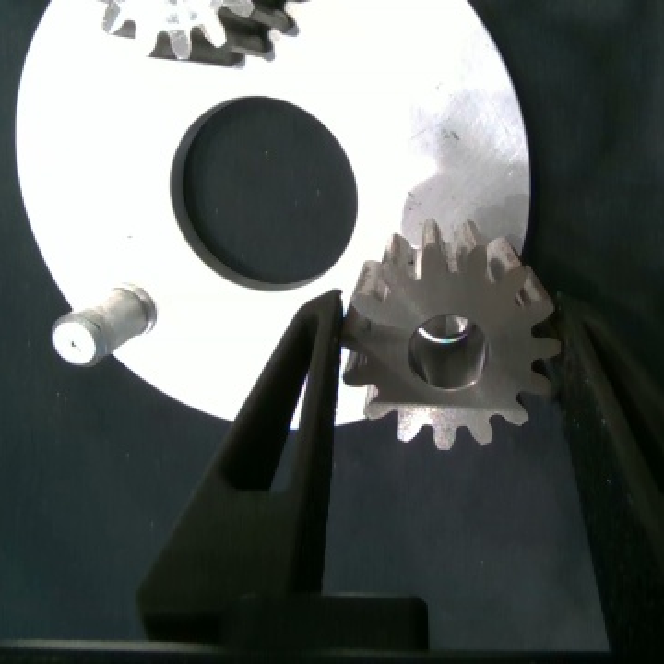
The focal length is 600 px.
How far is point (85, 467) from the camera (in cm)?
20.3
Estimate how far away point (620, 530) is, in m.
0.082
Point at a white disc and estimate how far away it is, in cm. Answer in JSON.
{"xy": [388, 67], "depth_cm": 14.4}
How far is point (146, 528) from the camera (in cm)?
20.9
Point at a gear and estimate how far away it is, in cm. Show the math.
Position in the image: (450, 305)
Opposite edges: (349, 310), (549, 357)
Size in pixels = sqrt((549 - 349)^2 + (357 - 310)^2) = 205 px
Real size: about 3.9 cm
Depth = focal length * real size / size in pixels = 600 * 3.9 / 205 = 11.4 cm
